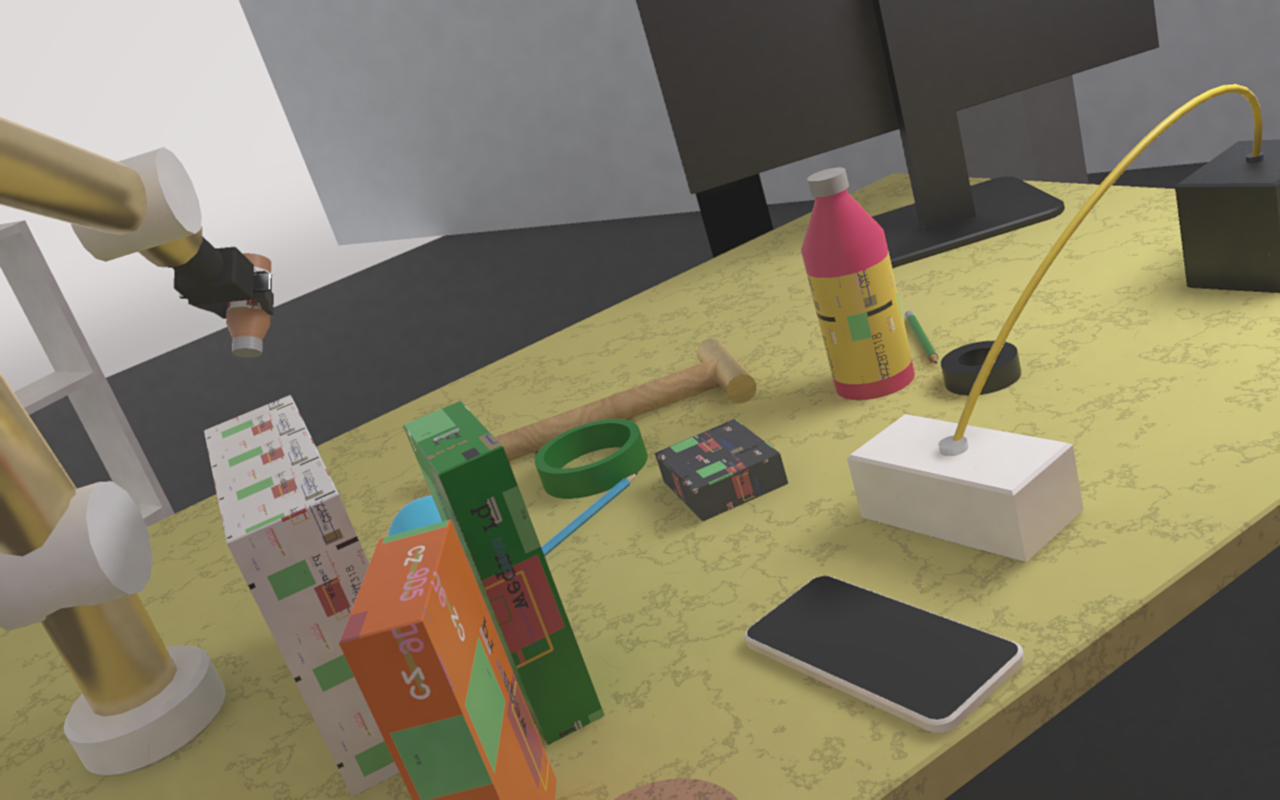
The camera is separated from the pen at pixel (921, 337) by 1022mm.
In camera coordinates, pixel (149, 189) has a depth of 975mm.
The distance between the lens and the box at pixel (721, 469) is 863mm.
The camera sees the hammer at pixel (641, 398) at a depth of 1054mm.
